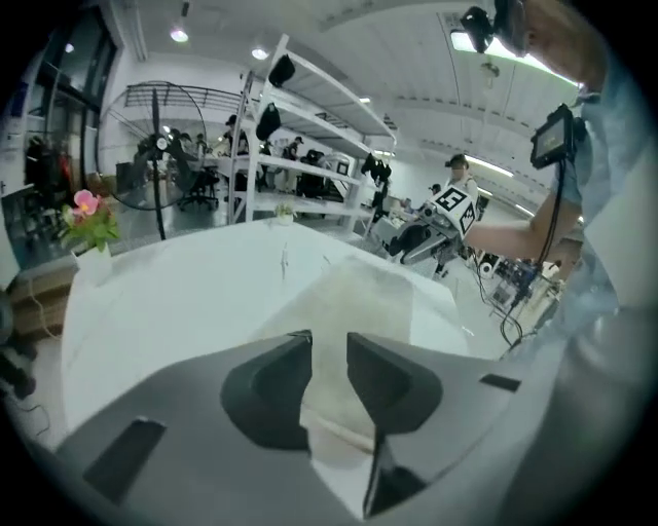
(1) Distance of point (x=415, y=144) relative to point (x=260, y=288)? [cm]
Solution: They're about 546 cm apart.
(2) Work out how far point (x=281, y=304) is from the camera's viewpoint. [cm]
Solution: It's 24 cm away.
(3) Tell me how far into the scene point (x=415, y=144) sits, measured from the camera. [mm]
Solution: That's 3573 mm.
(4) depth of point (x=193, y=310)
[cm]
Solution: Roughly 18 cm from the viewpoint.
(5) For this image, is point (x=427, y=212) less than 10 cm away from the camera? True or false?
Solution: false
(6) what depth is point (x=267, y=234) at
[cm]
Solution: Close to 46 cm.
